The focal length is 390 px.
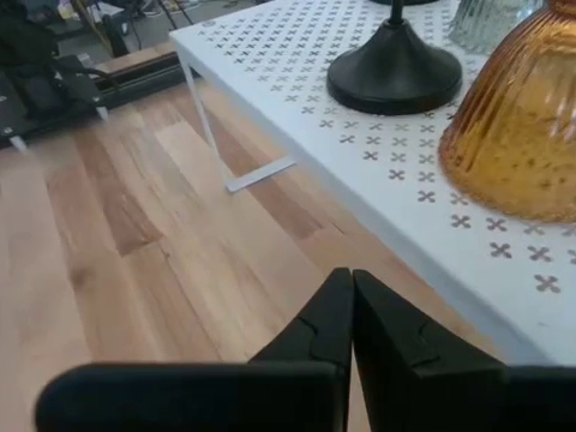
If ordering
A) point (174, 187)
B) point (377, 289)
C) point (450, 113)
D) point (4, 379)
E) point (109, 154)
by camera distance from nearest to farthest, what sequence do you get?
1. point (377, 289)
2. point (450, 113)
3. point (4, 379)
4. point (174, 187)
5. point (109, 154)

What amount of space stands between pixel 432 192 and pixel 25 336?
0.318 metres

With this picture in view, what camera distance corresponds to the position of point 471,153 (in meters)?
0.132

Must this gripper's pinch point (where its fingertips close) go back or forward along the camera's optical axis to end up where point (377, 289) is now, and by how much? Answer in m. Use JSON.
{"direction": "back", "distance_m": 0.019}

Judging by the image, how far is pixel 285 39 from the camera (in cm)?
25.7

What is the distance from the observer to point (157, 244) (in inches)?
13.95

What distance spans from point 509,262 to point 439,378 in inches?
3.15

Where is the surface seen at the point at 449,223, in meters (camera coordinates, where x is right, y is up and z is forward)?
(0.054, -0.003, 0.126)

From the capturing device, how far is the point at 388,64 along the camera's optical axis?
0.177 m

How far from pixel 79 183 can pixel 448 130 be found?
0.407m

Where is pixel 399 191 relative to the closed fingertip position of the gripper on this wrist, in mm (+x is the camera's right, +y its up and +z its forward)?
(22, 28, 32)

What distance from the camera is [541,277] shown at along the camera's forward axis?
0.350 ft

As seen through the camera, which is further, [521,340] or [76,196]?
[76,196]

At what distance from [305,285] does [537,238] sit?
0.657 ft

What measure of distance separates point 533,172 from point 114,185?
0.403 metres

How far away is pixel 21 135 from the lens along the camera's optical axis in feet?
1.634

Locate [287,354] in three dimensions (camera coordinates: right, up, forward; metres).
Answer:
(0.000, -0.022, 0.061)

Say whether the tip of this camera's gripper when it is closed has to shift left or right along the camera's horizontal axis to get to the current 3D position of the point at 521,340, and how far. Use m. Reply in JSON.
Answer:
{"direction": "right", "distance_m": 0.042}

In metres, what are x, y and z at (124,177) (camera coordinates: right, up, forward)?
(-0.176, 0.042, 0.433)

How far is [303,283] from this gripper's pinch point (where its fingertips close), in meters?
0.197

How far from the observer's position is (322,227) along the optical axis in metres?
0.340

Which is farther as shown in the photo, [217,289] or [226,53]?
[217,289]

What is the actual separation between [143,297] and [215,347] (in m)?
0.080

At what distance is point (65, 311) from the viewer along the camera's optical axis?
1.041 feet

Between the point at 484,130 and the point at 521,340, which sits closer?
the point at 521,340

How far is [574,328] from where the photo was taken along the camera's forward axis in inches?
3.74

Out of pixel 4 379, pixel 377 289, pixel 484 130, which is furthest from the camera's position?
pixel 4 379
